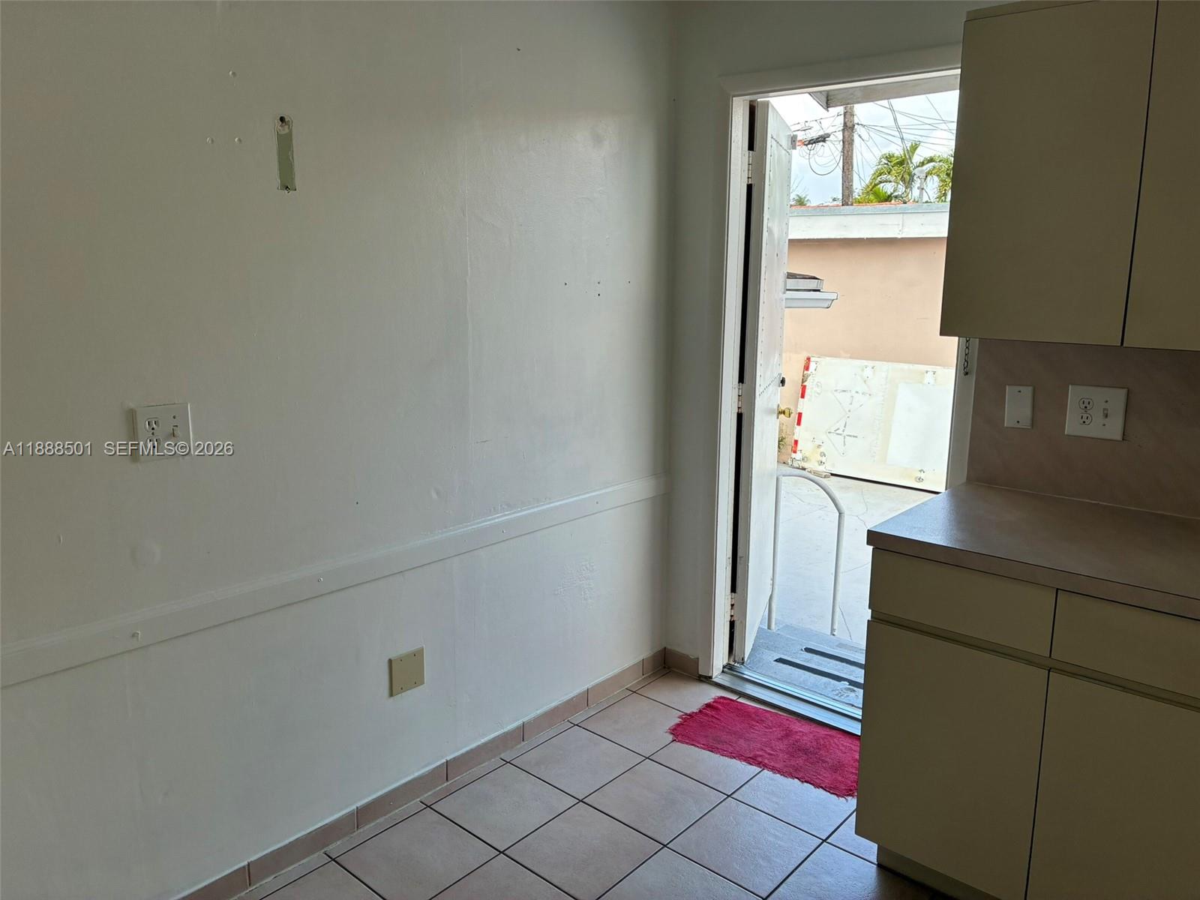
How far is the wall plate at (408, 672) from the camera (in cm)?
253.8
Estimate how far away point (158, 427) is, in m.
1.936
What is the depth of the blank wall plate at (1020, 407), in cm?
247.3
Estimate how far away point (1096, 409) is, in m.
2.337
